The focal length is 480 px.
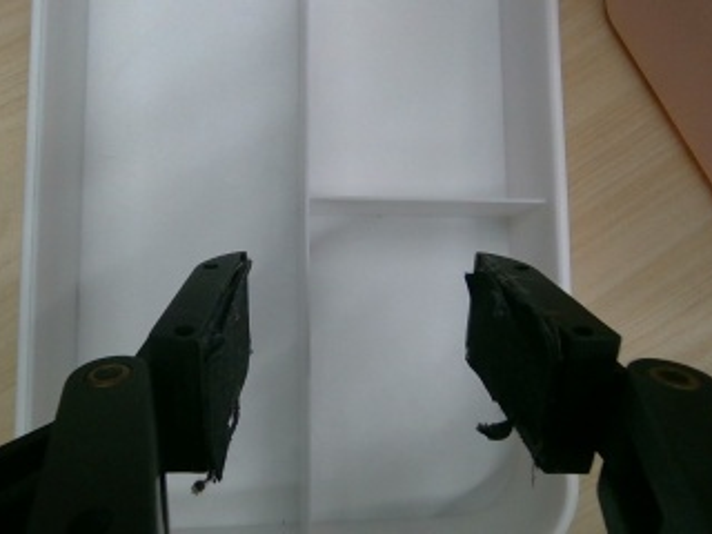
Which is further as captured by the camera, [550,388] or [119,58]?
[119,58]

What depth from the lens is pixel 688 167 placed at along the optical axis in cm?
19.1

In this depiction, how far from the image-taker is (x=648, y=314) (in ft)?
0.606

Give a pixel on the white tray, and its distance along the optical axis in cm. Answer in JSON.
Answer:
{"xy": [58, 223], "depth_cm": 14.2}

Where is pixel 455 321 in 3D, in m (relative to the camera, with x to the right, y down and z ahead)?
(0.034, 0.019, 0.173)

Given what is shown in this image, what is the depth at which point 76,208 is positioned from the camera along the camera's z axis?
15.3cm

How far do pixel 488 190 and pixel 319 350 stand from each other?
8.3 cm

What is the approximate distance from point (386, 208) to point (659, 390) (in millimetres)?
106

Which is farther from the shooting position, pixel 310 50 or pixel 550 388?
pixel 310 50

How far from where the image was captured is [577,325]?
8.1cm

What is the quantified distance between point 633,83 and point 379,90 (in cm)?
9.8

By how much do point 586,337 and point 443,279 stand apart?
0.096 meters

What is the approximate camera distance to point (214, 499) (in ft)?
0.510

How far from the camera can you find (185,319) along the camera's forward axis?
2.93 inches

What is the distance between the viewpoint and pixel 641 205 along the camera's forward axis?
7.38 inches

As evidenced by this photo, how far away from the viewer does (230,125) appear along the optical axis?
165 mm

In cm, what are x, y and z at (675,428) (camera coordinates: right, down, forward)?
(4.1, 2.1, 6.5)

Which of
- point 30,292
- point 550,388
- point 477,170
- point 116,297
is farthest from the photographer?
point 477,170
